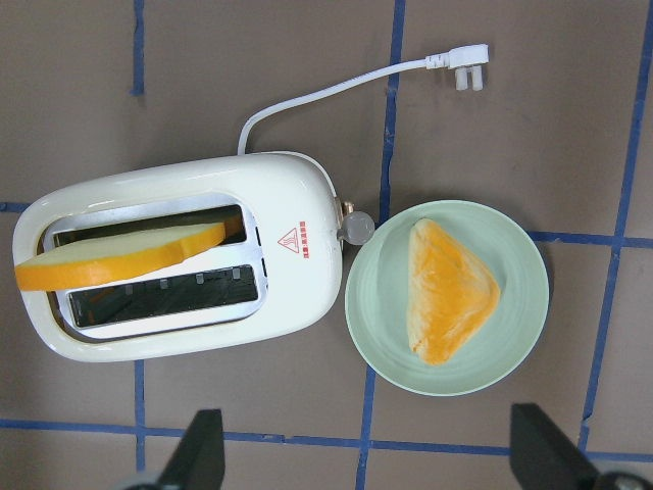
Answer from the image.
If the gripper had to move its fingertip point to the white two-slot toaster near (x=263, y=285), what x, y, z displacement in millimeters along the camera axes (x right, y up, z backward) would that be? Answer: (-56, 30, -167)
